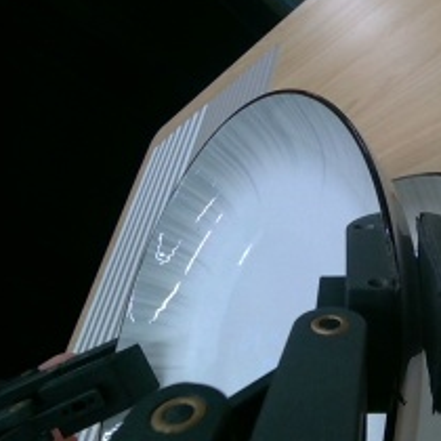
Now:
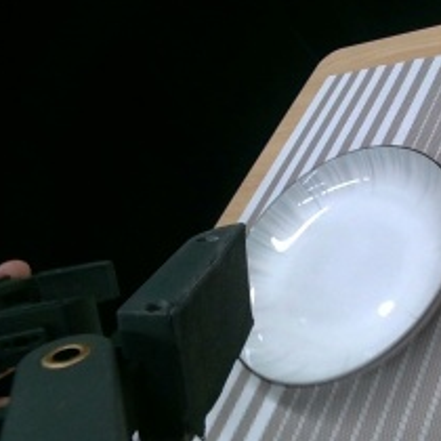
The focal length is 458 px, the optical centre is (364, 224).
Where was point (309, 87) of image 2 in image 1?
[145, 161]
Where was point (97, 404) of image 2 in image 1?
on the gripper
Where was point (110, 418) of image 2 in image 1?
on the gripper
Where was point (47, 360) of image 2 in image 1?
on the gripper
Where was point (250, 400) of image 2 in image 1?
hidden
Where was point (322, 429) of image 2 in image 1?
hidden
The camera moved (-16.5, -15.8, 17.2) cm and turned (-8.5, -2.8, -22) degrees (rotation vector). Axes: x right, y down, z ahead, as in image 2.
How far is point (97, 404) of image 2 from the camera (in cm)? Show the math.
In image 1: it moves with the camera, so can't triangulate
Depth ≈ 5.3 cm
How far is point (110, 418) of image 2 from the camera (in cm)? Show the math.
In image 1: it moves with the camera, so can't triangulate
Depth ≈ 5.1 cm
